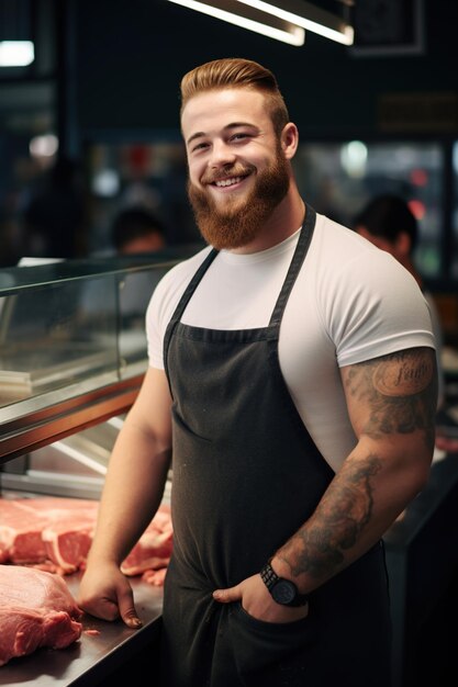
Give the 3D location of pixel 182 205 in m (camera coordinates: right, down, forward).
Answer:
(-0.40, -1.19, 8.44)

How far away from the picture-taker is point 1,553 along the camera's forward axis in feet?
8.48

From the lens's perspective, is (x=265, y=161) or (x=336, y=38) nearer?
(x=265, y=161)

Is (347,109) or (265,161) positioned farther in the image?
(347,109)

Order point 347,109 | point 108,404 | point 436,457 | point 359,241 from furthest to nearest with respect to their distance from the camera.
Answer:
1. point 347,109
2. point 436,457
3. point 108,404
4. point 359,241

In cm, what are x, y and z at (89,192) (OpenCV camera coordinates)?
(-122, -133, 859)

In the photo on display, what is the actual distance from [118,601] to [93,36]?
6799 mm

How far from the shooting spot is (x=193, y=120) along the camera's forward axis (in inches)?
86.4

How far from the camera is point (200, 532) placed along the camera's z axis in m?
2.23

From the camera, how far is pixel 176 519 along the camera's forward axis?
2318 millimetres

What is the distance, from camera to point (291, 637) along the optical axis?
2.09 m

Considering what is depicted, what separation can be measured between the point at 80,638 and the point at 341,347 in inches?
34.9

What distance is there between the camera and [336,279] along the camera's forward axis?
2.02 metres

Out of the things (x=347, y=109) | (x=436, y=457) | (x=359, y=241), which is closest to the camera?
(x=359, y=241)

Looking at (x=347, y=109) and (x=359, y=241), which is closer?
(x=359, y=241)

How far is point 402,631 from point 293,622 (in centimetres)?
118

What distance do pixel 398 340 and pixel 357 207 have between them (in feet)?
20.6

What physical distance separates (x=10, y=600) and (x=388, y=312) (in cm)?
105

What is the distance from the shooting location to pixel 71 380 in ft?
9.21

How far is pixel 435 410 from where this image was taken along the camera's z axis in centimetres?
207

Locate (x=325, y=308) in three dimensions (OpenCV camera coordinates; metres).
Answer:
(0.20, -0.07, 2.02)

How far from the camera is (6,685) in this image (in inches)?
77.5

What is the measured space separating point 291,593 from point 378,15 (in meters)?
5.53
